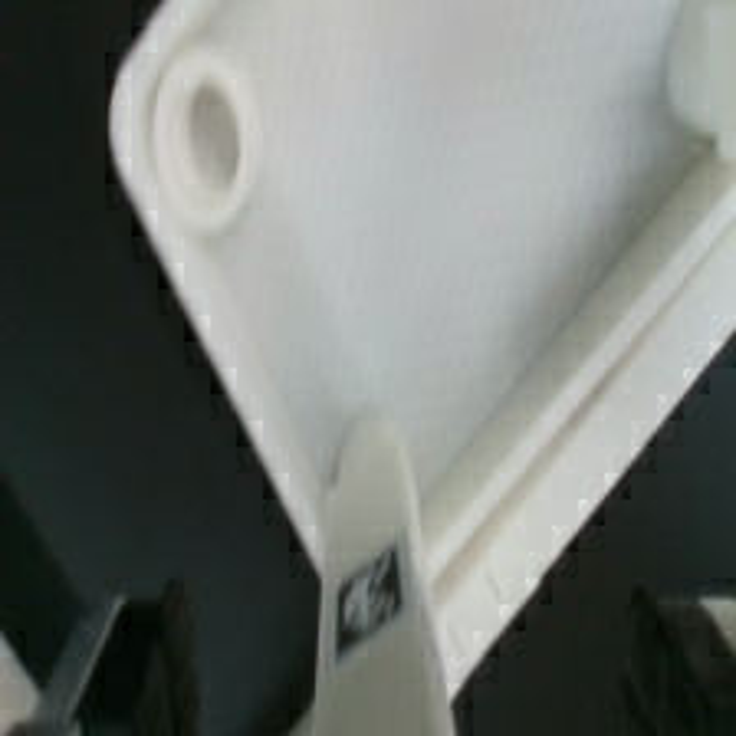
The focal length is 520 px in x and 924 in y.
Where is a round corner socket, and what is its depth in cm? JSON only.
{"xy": [208, 133], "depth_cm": 20.2}
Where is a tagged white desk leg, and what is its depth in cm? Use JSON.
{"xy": [379, 671], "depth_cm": 13.6}
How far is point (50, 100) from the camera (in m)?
0.199
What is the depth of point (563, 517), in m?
0.208
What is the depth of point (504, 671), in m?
0.254
